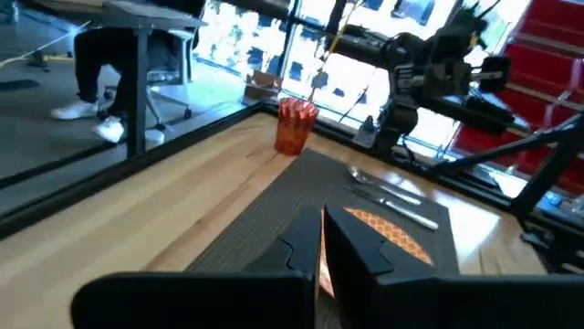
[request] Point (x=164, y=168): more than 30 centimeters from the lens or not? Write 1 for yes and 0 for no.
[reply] 1
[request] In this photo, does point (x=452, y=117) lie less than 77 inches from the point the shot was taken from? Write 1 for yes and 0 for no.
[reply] 1
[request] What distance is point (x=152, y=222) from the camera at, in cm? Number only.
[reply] 40.3
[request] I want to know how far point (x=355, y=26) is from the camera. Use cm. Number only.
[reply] 117.3
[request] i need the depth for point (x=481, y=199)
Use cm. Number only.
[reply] 77.8
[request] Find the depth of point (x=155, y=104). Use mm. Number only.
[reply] 2500
